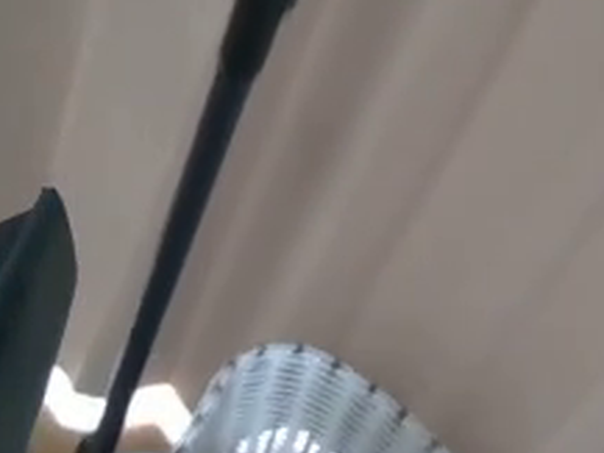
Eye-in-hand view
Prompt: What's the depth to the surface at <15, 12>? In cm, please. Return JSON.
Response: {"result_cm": 85.4}

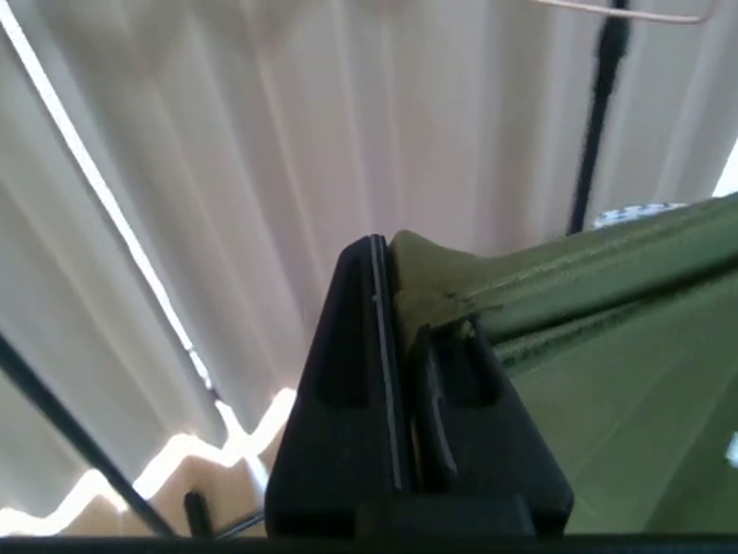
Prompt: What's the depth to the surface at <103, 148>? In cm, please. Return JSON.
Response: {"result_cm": 68.6}

